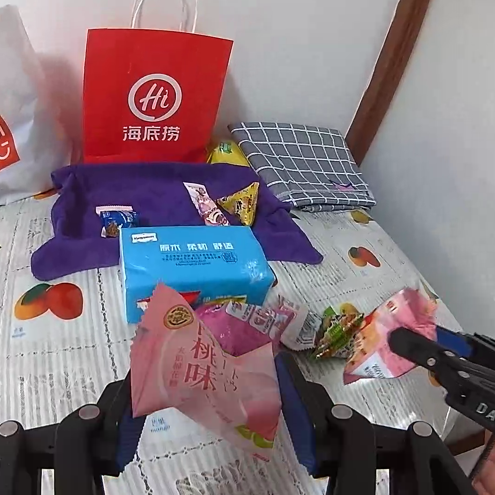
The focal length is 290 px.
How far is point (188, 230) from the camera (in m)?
0.309
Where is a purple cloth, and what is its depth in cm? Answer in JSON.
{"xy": [153, 189], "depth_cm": 45.1}
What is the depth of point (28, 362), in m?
0.226
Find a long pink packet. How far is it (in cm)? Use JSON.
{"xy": [181, 367], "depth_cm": 9.0}
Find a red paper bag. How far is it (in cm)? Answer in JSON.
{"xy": [153, 87], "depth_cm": 35.2}
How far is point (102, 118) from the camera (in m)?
0.366
